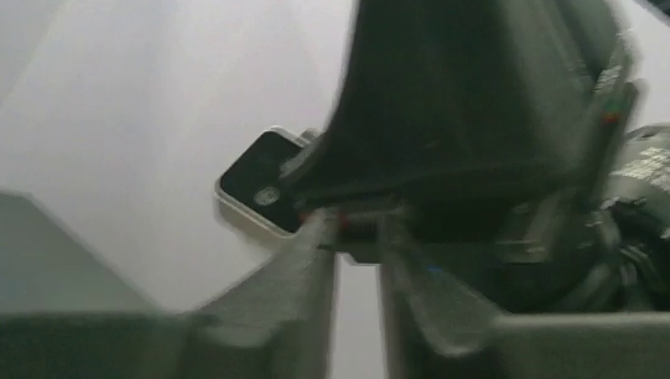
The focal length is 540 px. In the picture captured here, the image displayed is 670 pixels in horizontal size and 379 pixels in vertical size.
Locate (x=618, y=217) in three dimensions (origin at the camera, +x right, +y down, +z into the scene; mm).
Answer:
(105, 10, 193)

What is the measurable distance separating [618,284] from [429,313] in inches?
4.63

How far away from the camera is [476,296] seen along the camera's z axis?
0.086 meters

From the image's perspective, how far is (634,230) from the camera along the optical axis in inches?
7.48

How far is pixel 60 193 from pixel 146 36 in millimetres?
241

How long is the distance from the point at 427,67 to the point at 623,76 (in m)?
0.049

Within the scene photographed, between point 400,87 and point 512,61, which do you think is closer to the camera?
point 512,61

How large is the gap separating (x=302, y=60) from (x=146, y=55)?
212 mm

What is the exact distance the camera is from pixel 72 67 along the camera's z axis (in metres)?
0.733

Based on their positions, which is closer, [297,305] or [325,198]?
[297,305]

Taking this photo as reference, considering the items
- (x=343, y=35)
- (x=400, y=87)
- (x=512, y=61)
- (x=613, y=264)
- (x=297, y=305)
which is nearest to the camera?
(x=297, y=305)

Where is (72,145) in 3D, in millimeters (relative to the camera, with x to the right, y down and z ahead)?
(-352, -60, 734)

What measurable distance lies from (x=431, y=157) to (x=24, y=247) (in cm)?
49.8

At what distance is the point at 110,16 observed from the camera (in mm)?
732

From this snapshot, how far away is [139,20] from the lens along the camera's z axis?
73.1 cm

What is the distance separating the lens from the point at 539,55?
10.6 cm

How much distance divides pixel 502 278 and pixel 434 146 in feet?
0.164

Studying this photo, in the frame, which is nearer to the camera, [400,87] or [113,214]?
[400,87]

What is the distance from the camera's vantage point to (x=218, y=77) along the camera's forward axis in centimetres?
73.0

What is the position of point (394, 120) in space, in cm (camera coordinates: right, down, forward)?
(1.5, -1.8, 13.7)

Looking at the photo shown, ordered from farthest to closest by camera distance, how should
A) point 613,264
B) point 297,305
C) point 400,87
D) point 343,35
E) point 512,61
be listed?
point 343,35 → point 613,264 → point 400,87 → point 512,61 → point 297,305

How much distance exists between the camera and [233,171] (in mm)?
221

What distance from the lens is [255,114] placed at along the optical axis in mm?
730
